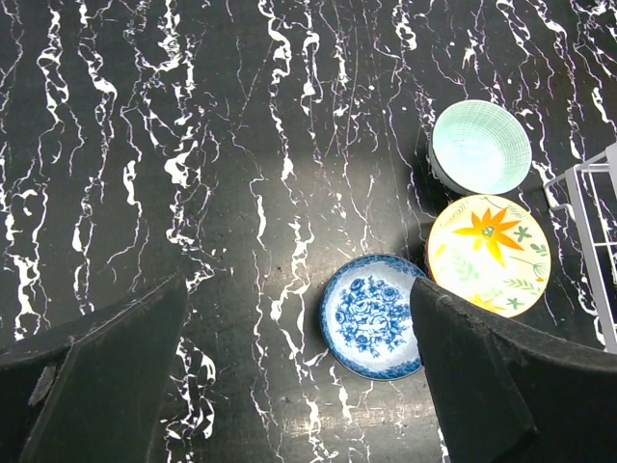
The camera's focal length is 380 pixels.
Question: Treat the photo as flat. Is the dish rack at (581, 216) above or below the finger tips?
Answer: above

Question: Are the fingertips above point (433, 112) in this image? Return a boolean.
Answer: false

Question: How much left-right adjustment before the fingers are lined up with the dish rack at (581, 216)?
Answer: right: 29.8 cm

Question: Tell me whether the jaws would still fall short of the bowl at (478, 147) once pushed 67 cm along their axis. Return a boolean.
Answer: false

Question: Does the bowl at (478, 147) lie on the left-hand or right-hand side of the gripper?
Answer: right

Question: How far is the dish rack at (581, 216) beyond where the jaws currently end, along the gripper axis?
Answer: ~19.0 cm

